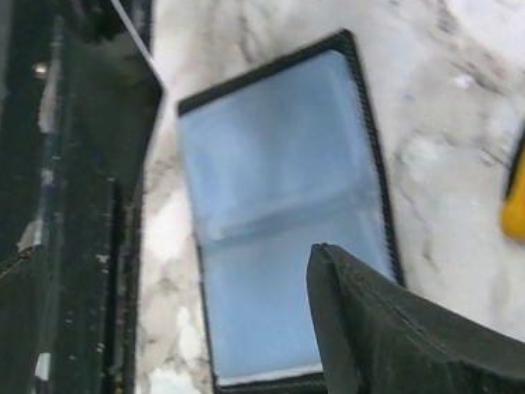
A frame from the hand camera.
The side offset from the fingertips to the card holder at (280,142) works out to 0.045 meters right.
The gripper's remaining advance to be level with the card holder at (280,142) is 0.111 meters.
